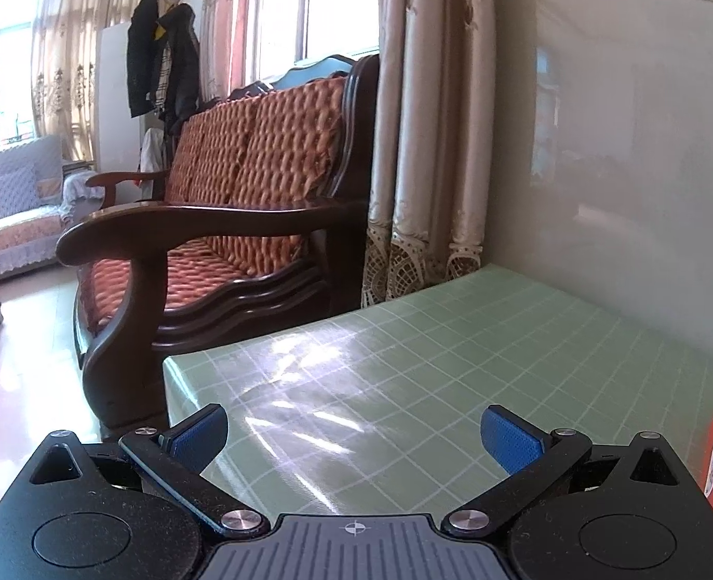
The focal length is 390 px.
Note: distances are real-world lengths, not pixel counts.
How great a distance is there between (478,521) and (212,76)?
1.97 meters

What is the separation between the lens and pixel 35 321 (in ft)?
4.28

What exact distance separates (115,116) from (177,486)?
295.9cm

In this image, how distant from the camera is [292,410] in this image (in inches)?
10.78

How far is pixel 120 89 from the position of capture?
83.47 inches

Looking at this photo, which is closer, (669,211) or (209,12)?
(669,211)

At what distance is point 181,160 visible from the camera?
164.7 cm

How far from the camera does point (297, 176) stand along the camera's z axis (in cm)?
81.8

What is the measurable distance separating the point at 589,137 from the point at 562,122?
0.174ft

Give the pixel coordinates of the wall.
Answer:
[641,162]

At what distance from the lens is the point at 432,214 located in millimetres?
639

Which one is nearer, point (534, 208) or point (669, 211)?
point (669, 211)

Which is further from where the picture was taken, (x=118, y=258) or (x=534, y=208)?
(x=534, y=208)

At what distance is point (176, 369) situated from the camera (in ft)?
1.01

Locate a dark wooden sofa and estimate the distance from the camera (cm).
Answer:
(211, 214), 54.5 cm

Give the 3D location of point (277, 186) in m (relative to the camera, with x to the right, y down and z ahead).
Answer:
(-0.185, -0.244, 0.880)

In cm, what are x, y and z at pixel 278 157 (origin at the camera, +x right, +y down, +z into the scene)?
(-18.9, -32.6, 89.9)

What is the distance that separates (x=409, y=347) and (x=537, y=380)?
12.7 cm

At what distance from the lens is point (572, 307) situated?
483 mm
